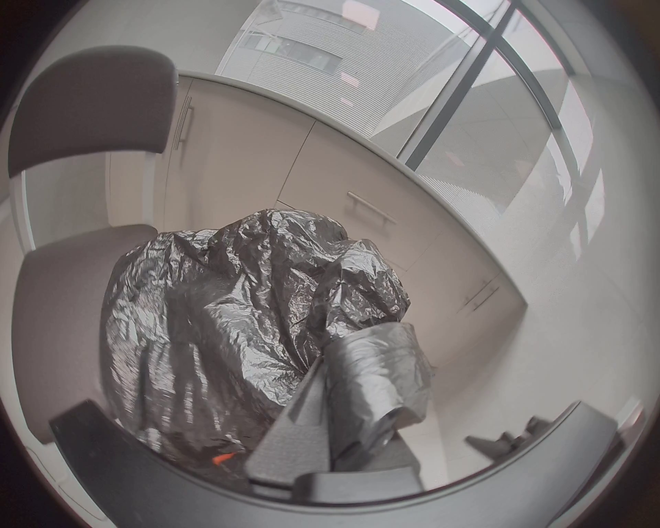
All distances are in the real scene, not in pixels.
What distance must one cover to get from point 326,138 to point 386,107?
2.048 ft

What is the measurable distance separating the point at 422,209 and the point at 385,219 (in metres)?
0.109

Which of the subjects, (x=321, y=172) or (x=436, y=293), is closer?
(x=321, y=172)

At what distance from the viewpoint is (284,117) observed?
33.4 centimetres

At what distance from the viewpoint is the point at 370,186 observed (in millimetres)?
419

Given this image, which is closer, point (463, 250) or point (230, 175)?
point (230, 175)

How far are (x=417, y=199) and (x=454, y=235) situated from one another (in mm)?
181

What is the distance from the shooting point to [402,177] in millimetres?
399

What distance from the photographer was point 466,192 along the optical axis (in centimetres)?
80.3

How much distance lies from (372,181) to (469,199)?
81.5cm

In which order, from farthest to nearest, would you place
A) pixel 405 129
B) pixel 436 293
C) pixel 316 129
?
pixel 405 129 > pixel 436 293 > pixel 316 129

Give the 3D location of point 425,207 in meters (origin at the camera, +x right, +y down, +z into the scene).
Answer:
(0.259, -0.156, 0.438)

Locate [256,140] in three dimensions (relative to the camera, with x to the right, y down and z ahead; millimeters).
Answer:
(-180, -303, 363)

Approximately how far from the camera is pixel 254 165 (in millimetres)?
397

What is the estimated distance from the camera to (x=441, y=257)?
1.712 ft

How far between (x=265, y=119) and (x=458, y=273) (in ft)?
2.459

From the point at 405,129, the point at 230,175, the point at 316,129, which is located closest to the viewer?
the point at 316,129

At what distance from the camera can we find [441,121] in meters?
0.612

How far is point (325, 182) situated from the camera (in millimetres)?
419

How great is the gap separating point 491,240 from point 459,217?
2.760 feet

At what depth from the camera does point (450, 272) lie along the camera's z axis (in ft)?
1.816

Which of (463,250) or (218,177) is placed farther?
(463,250)

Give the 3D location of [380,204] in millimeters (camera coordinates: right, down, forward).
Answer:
(130, -158, 443)
